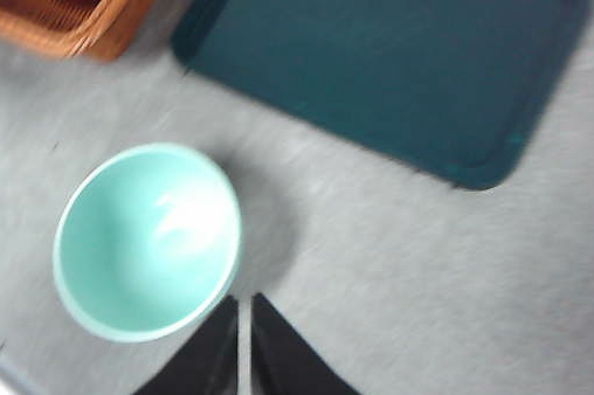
Q: What lateral offset do the fingertips have to make up to be aligned with the teal bowl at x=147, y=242?
A: Left by 2.7 inches
Q: The teal bowl — how far ahead of the fingertips along the approach axis?
A: 9.1 inches
